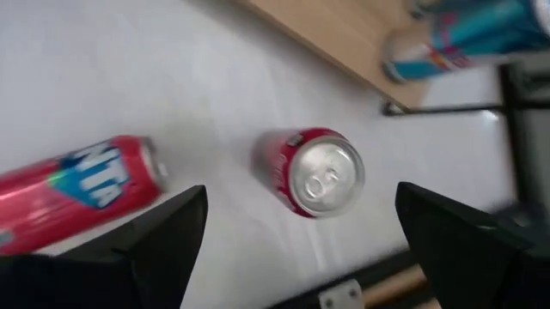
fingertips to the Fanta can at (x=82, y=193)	0.18 m
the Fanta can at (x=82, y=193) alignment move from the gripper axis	left 0.15 m; down 0.04 m
